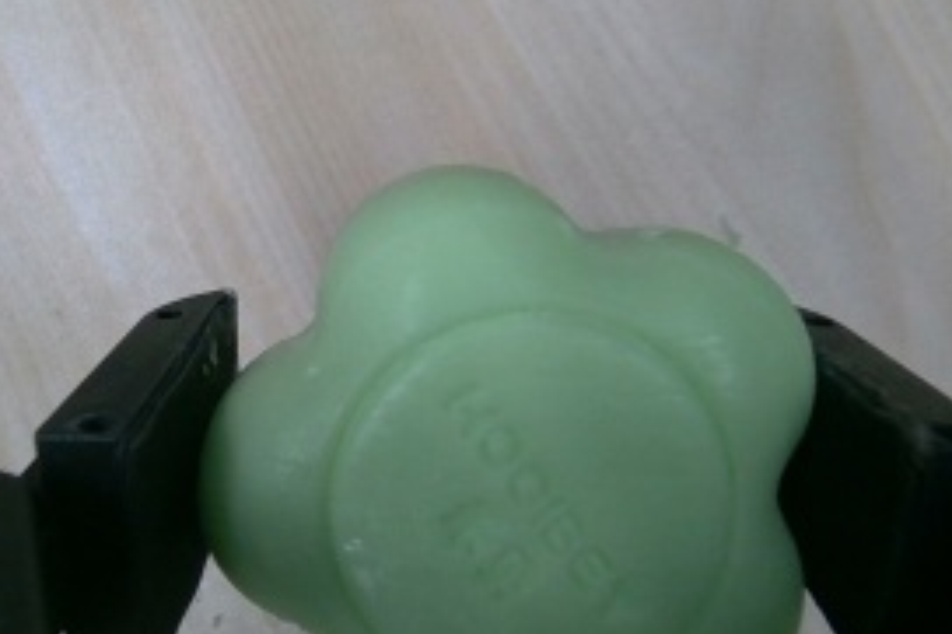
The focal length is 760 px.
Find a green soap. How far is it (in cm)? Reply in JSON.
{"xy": [495, 453], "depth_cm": 6.7}
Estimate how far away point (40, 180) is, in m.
0.152
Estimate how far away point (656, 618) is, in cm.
6.9
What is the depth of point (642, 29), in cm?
14.9
